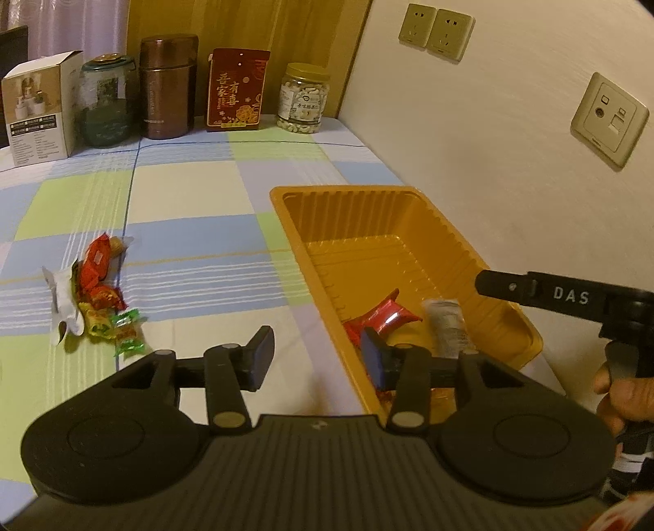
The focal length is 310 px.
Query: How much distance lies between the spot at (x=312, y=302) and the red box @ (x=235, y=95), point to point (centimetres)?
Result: ~42.4 centimetres
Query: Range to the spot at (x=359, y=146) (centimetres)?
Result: ~61.9 centimetres
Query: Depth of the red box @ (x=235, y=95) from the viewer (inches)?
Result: ~19.6 inches
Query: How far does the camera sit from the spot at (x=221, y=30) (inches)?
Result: ~18.1 inches
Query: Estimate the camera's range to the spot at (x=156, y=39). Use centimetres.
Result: ~36.8 centimetres
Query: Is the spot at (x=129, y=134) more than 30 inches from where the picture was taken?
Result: no
